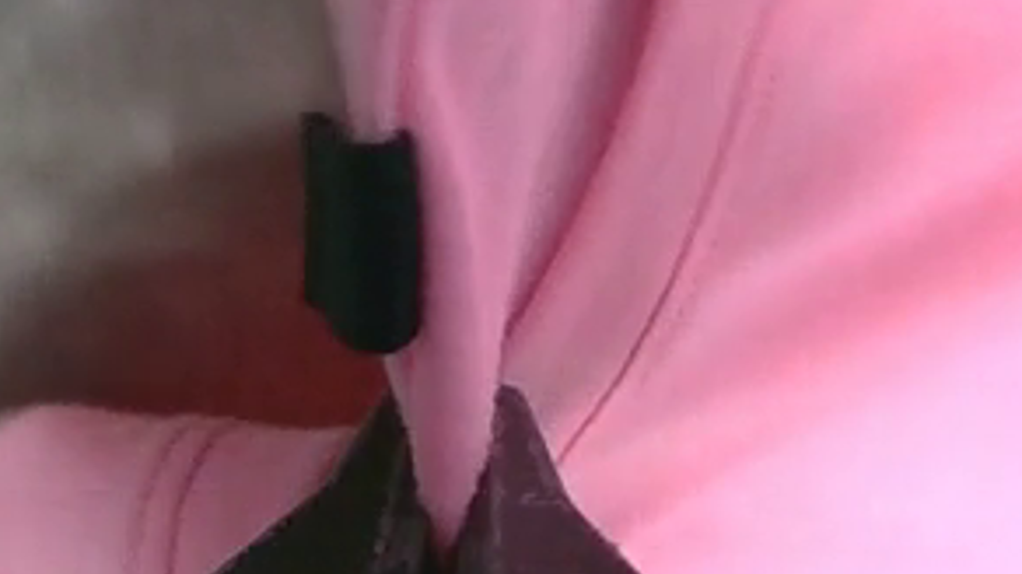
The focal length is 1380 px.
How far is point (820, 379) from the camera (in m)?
0.231
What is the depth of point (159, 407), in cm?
20.8
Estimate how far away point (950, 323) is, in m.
0.232
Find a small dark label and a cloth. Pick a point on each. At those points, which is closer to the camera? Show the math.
Small dark label: at (358, 236), depth ~ 15.5 cm
Cloth: at (985, 29), depth ~ 19.2 cm
Comparison: 15.5 < 19.2
Answer: small dark label
